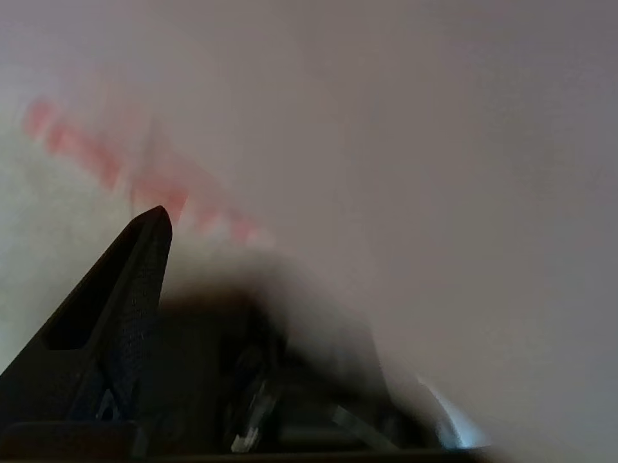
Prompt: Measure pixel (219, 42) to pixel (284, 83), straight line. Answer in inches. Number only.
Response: 2.6

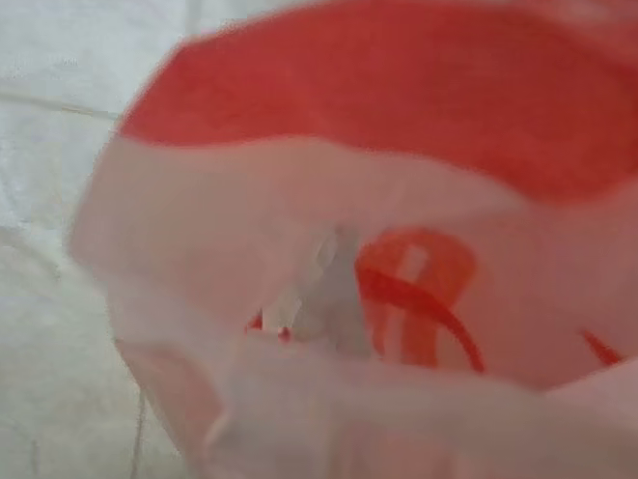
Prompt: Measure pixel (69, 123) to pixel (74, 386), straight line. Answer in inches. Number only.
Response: 7.4

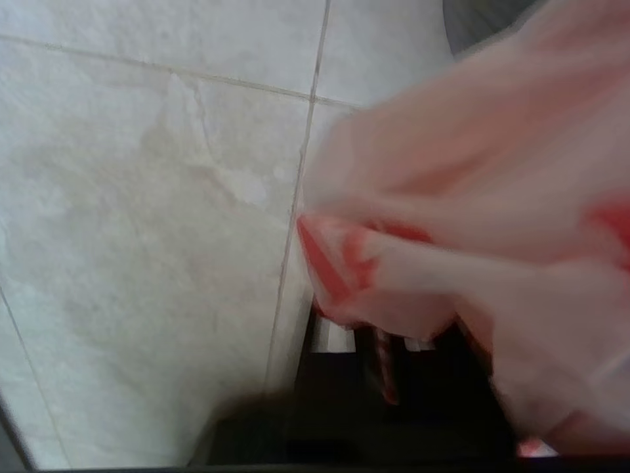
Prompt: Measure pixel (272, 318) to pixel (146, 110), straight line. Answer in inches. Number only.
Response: 9.5

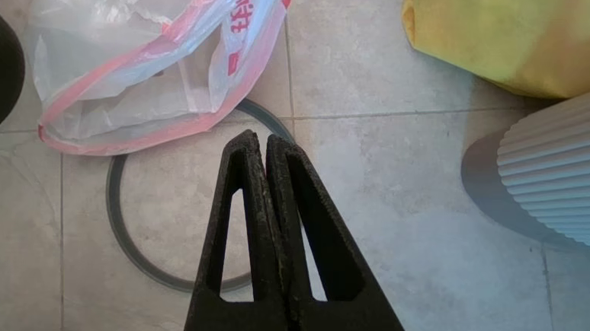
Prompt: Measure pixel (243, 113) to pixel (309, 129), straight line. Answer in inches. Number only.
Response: 3.4

